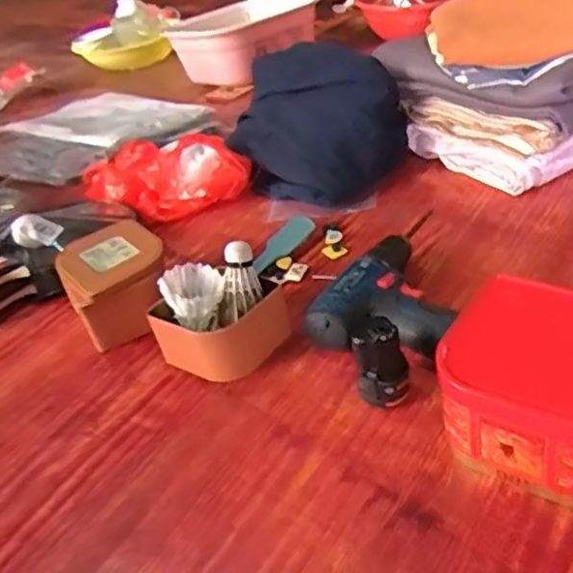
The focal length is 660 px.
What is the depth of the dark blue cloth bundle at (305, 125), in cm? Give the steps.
Edges: (226, 140), (407, 140)
Physical size ≈ 25.5 cm
Size in the image = 407 - 226 = 181 px
Distance = focal length × physical size / size in the image = 660 × 25.5 / 181 = 93.0 cm
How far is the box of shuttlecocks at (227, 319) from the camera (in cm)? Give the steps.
Edges: (157, 344), (282, 289)
Physical size ≈ 13.4 cm
Size in the image = √((282 - 157)² + (344 - 289)²) = 137 px
Distance = focal length × physical size / size in the image = 660 × 13.4 / 137 = 64.6 cm
